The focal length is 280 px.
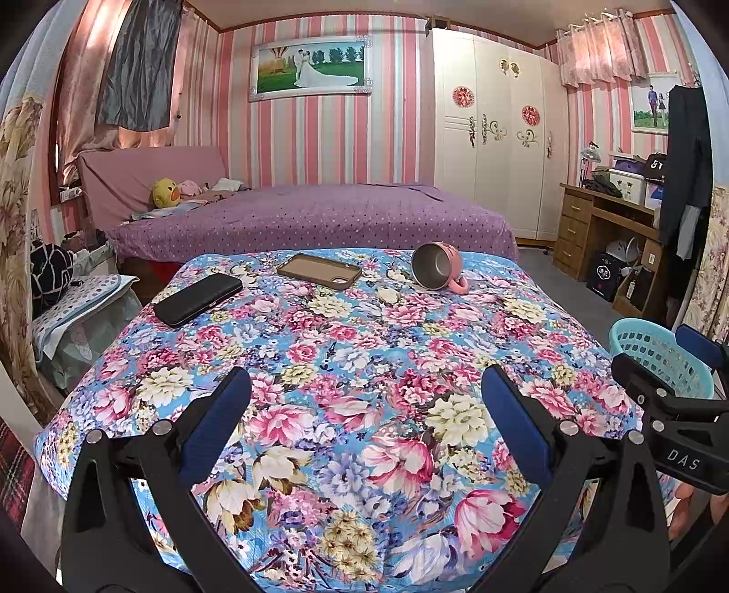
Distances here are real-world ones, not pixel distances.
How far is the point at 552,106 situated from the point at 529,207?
3.945 feet

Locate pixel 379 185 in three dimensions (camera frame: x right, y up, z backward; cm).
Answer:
(14.6, 97.7, -251.1)

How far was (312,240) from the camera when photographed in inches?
43.60

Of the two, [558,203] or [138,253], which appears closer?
[138,253]

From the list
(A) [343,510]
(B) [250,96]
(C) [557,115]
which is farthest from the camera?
(B) [250,96]

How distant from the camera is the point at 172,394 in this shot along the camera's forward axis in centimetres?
22.3

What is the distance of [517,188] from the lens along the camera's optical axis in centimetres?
234.1

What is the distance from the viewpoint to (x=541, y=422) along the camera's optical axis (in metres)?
0.067

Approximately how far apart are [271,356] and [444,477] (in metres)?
0.220

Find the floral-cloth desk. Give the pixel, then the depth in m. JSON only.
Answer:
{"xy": [346, 365], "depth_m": 0.292}

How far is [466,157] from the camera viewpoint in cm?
223.0

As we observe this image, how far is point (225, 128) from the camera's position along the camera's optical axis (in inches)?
99.20

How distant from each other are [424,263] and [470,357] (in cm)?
21.8

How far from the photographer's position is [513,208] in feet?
7.961

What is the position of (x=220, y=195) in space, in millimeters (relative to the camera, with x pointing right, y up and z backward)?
(-1146, 754, -1952)

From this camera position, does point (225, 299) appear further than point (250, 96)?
No

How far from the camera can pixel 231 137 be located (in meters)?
2.570

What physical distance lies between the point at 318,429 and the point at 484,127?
274.1cm
